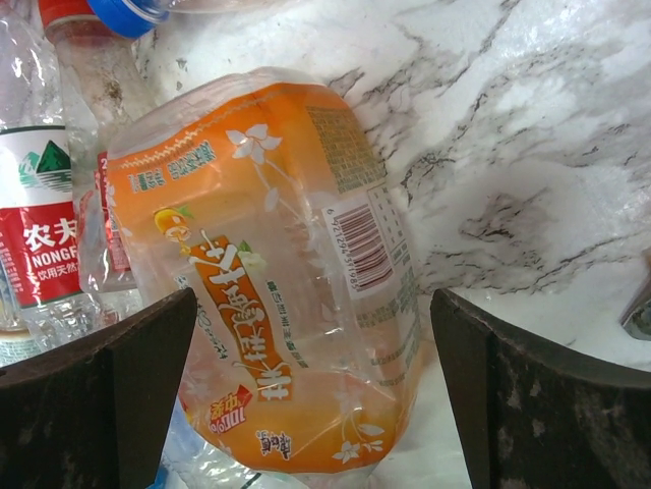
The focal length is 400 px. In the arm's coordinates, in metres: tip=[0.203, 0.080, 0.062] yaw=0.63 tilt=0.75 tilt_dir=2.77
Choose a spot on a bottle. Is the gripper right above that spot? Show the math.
Bottle: at (107, 96)
Where the gripper would land: (313, 299)
Offset right in the image: about -0.122 m
Offset up in the image: about 0.082 m
Image right, in the arm's axes = (cos(yaw), sin(yaw)) = (cos(0.63), sin(0.63)) = (0.808, 0.589)
Image up, in the arm's axes = (-sin(yaw), cos(yaw)) = (-0.589, 0.808)
Move = offset right * image right + offset up * image up = -0.122 * (0.808, 0.589) + 0.082 * (-0.589, 0.808) = (-0.147, -0.006) m
Target = tip + move = (0.203, 0.080) + (-0.147, -0.006) = (0.056, 0.074) m
Distance to move = sqrt((-0.147)^2 + (-0.006)^2) = 0.147 m
Lined up (within 0.02 m)? 0.147 >= 0.02, so no
